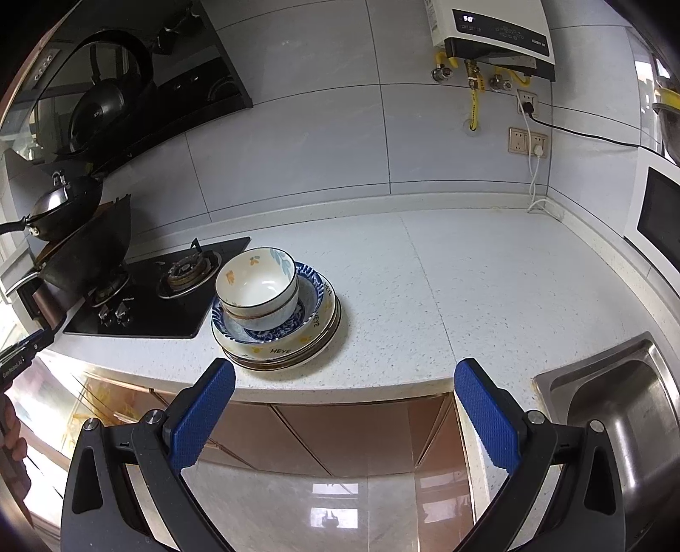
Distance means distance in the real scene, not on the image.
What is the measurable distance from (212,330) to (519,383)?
0.43 meters

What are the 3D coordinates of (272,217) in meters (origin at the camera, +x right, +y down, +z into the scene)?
(-0.209, -0.205, 0.750)

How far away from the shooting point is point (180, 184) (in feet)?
2.23

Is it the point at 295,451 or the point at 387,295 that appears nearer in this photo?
the point at 387,295

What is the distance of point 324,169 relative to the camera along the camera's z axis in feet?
2.21

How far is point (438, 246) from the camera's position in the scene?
0.55m

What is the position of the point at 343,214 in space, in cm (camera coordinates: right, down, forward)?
(0.5, -20.7, 74.1)

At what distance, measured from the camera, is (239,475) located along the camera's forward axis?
827 millimetres

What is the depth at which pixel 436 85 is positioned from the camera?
508mm

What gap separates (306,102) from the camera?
1.823ft

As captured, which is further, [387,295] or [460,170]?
[460,170]

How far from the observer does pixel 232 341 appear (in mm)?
300

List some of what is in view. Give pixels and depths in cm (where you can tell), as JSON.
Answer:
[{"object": "steel sink", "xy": [616, 416]}, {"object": "blue-patterned bowl", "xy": [312, 297], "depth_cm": 37.3}, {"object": "water heater", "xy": [493, 30]}, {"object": "microwave", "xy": [655, 212]}, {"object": "white speckled counter", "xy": [425, 297], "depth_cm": 42.8}]

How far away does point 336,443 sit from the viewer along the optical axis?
19.81 inches

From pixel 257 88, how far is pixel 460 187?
2.118ft

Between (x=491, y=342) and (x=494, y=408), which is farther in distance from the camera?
(x=491, y=342)

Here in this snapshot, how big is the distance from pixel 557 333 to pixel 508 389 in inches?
5.98

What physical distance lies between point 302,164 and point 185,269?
420mm
